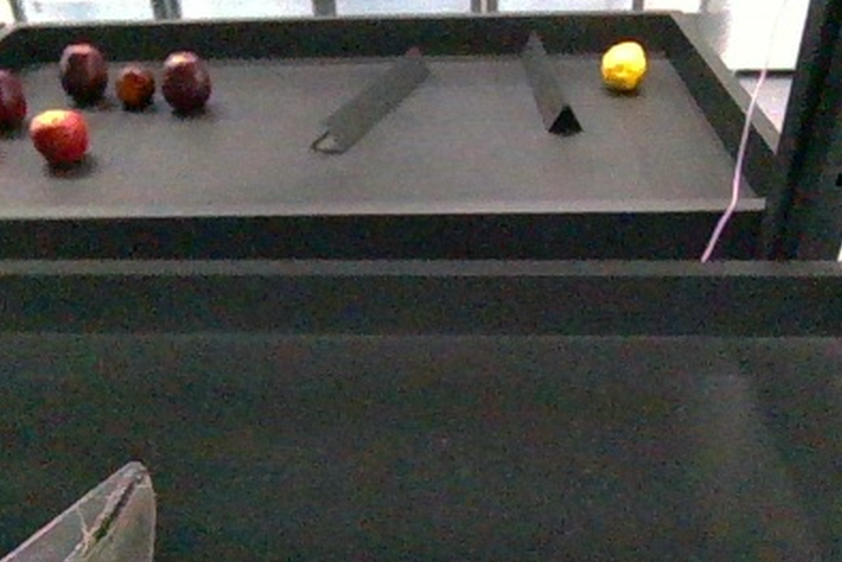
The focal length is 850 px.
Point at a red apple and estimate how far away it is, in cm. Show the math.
Position in the image: (58, 131)
Edge pixels: (33, 137), (88, 137)
Size in the image = 88 - 33 = 55 px
Real size: about 6.5 cm
Depth = focal length * real size / size in the image = 850 * 6.5 / 55 = 100.5 cm
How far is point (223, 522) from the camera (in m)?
0.599
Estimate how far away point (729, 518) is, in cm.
59.7
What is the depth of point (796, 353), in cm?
74.2
